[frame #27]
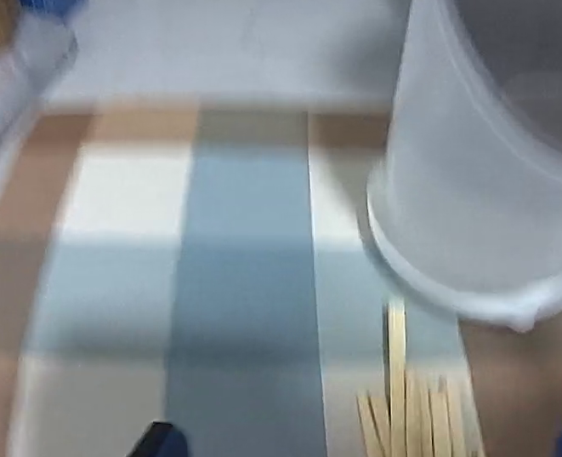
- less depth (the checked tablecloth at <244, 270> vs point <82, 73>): the checked tablecloth at <244, 270>
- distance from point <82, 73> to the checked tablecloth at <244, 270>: 93.5cm
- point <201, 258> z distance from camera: 23.2cm
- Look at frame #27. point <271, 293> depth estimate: 22.2cm
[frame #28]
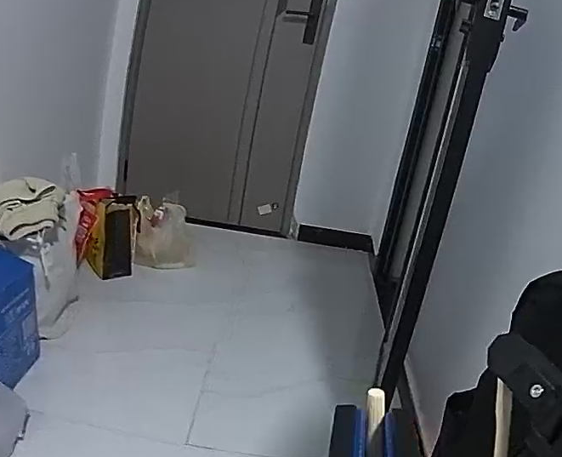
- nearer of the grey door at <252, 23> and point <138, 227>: point <138, 227>
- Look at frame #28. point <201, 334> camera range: 152.2cm
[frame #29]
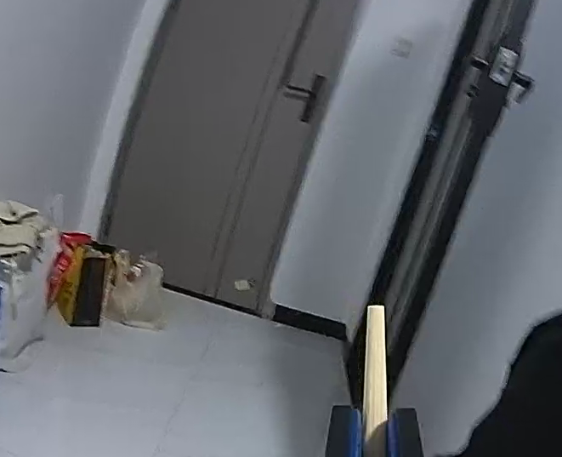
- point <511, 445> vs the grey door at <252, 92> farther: the grey door at <252, 92>
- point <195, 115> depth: 226.6cm
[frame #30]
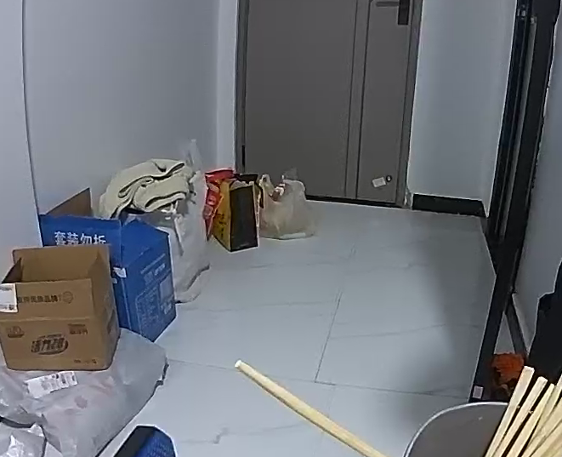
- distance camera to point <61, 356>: 105.4cm
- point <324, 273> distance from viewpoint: 180.2cm
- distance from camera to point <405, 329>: 145.8cm
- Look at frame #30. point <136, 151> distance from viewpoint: 178.5cm
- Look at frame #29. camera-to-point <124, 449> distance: 110.2cm
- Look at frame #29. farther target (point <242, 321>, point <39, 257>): point <242, 321>
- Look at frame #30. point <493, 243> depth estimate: 201.4cm
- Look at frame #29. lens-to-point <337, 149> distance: 223.9cm
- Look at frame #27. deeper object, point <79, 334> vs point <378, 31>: point <378, 31>
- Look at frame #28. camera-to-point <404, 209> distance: 205.9cm
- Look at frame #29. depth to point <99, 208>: 228.6cm
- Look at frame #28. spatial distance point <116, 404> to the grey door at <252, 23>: 163.9cm
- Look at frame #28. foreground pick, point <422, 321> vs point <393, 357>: point <393, 357>
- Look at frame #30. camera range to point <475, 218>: 238.6cm
